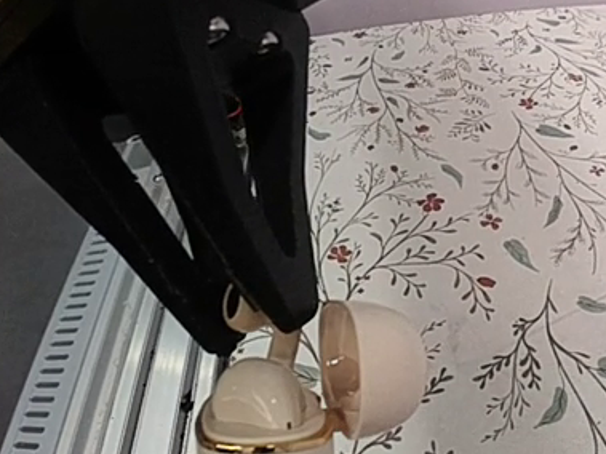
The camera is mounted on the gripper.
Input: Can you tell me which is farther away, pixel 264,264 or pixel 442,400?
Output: Pixel 442,400
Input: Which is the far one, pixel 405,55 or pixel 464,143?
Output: Pixel 405,55
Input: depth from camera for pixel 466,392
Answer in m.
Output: 0.261 metres
